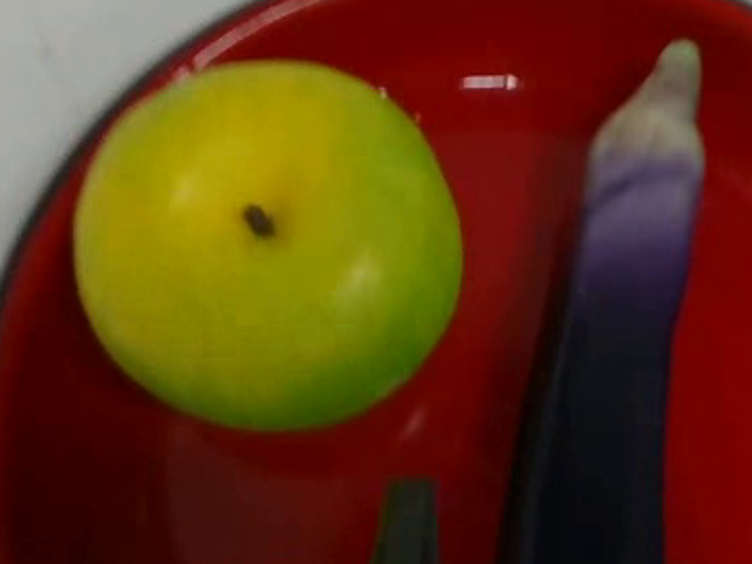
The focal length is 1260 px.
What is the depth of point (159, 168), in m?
0.255
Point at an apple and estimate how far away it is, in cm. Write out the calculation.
Position in the image: (268, 232)
Edges: (74, 245), (460, 245)
Size in the image = 460 - 74 = 386 px
Actual size ≈ 8.0 cm
Distance = focal length * actual size / size in the image = 1260 * 8.0 / 386 = 26.1 cm
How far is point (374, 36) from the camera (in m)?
0.307
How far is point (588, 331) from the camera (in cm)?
27.4
